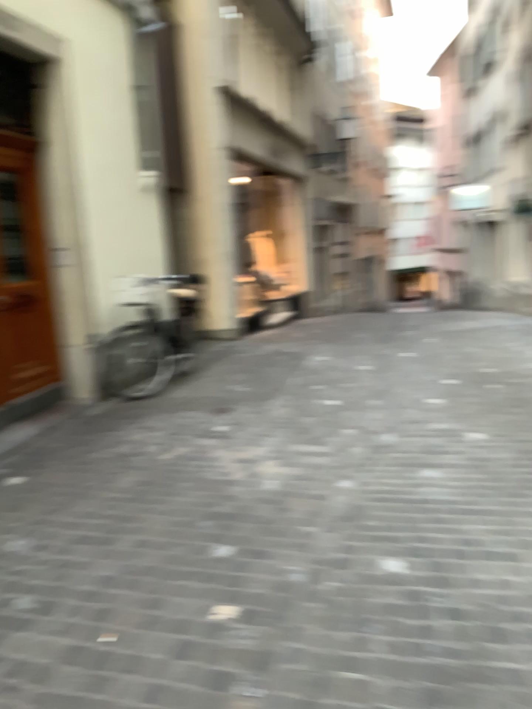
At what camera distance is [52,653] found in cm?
209

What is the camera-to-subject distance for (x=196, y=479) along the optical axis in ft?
11.7

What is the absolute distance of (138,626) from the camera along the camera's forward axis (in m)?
2.23

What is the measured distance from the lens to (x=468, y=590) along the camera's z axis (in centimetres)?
233

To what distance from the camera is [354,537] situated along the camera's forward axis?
280 cm

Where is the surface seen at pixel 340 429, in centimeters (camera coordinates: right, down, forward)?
(54, 56, 439)

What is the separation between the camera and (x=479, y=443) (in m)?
3.91

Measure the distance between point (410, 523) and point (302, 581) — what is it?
700 mm

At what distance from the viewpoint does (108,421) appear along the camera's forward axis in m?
4.77

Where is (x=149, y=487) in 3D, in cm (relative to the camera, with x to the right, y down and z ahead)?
(-68, 78, 345)

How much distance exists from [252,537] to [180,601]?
56cm

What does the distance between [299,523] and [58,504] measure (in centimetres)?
134

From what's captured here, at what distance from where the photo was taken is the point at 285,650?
2072 mm

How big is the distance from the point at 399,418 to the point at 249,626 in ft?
8.64

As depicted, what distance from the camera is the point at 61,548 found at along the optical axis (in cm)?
280

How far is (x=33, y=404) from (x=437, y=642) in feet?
12.8

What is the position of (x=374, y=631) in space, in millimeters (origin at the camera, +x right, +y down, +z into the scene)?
(384, 1001, 2145)
